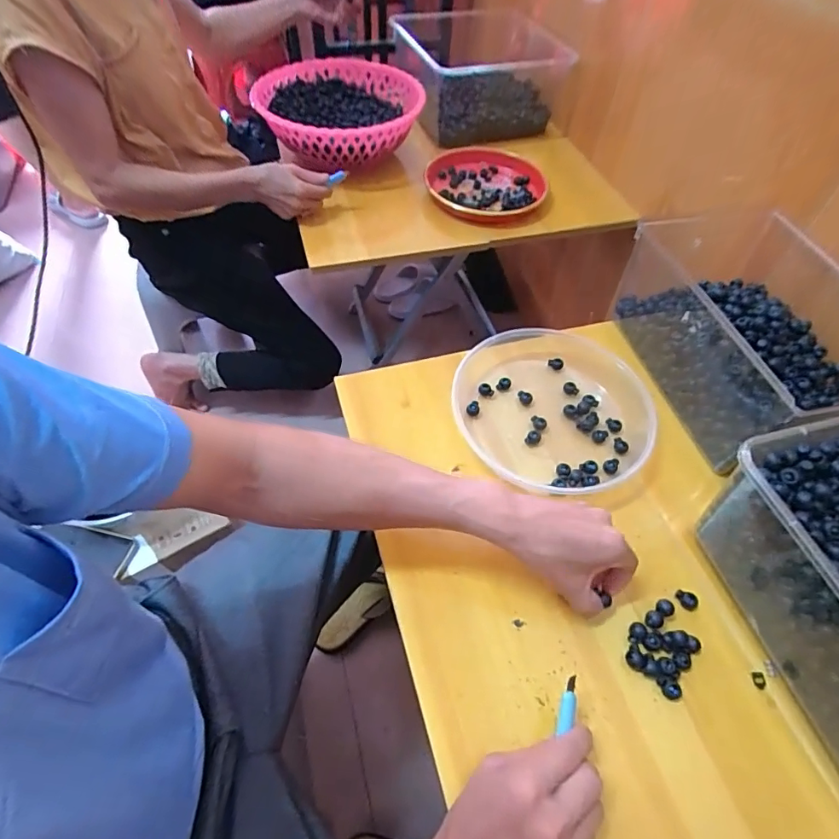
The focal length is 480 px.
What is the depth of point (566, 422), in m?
0.55
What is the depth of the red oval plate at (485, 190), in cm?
87.6
